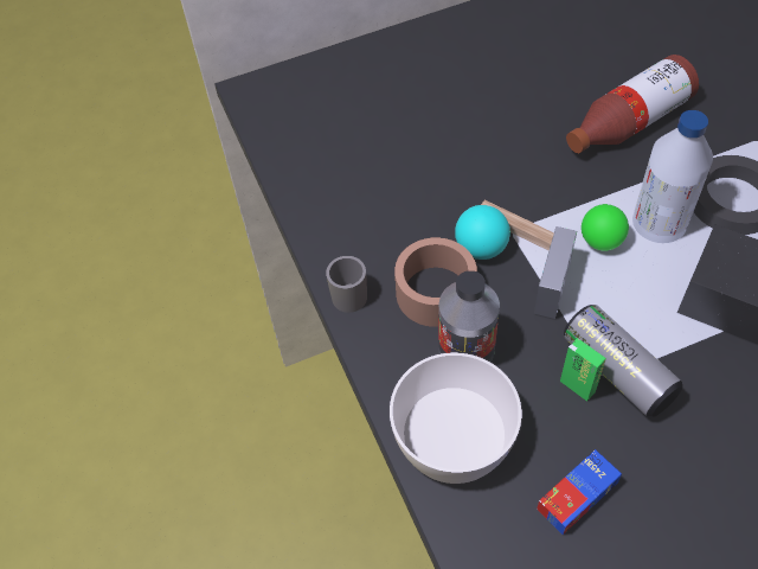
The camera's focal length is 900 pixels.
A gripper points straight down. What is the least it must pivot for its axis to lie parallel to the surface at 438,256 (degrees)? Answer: ~0 deg
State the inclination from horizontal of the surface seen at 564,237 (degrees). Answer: ~0 deg
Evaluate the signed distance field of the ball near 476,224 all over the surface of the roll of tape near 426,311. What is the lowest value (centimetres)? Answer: ~0.7 cm
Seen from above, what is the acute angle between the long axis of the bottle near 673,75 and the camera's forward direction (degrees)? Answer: ~58 deg
